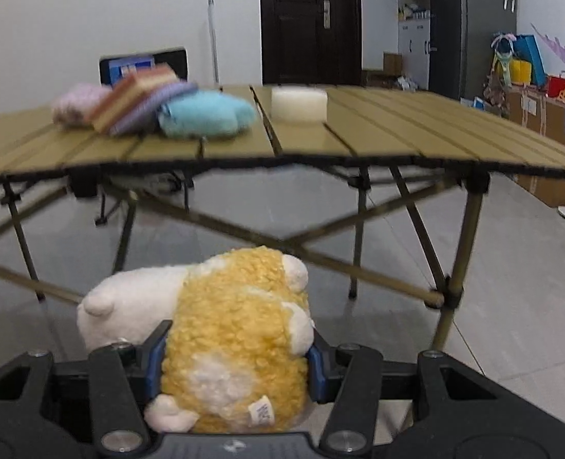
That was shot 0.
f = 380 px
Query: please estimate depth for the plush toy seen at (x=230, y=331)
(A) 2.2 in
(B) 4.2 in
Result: B
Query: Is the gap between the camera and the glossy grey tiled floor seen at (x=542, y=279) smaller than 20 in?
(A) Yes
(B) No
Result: B
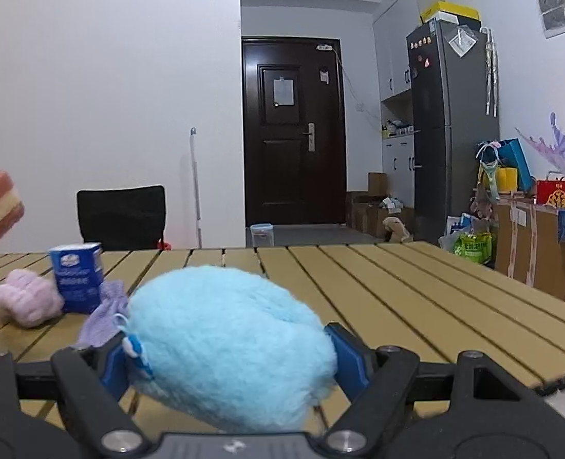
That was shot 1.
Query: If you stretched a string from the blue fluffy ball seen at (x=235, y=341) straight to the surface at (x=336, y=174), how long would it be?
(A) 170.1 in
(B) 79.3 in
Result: A
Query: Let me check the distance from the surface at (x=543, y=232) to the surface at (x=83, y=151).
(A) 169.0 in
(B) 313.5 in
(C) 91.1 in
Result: C
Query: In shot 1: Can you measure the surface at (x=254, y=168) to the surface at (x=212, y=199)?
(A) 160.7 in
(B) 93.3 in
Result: B
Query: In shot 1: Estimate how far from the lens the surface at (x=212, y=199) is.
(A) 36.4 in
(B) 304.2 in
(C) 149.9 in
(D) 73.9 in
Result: D
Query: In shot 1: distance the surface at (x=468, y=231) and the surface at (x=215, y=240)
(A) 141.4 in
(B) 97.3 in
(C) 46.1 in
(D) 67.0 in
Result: D
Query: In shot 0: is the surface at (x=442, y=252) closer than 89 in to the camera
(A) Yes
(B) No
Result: A
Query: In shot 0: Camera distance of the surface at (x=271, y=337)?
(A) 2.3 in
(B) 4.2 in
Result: B
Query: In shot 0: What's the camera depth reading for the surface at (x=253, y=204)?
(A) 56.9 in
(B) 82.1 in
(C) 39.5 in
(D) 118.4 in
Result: A
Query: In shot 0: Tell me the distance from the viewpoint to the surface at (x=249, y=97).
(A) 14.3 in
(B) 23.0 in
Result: B
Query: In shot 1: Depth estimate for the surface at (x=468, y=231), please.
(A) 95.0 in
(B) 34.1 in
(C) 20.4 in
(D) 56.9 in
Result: A
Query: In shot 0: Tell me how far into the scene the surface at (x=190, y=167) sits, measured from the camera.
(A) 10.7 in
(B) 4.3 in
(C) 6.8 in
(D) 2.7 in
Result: A
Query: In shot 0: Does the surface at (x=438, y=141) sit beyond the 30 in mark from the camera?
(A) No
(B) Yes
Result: A
